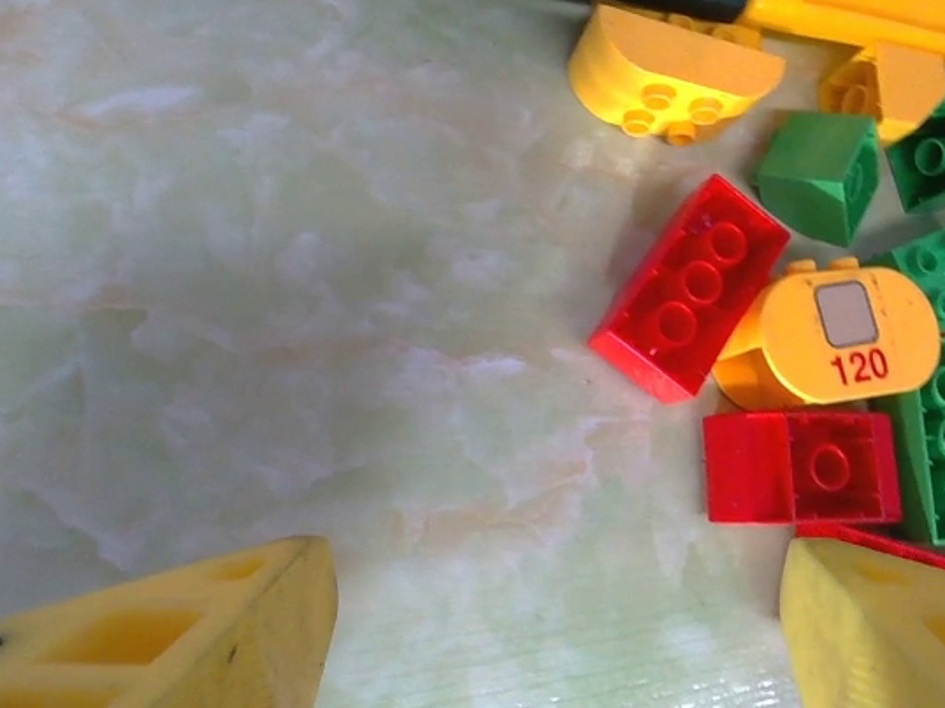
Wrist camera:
Operator: Please estimate the fingertips' distance from the red lego at [664, 331]. Measure in centimetres. Round it.
Robot: My estimate: 11 centimeters.
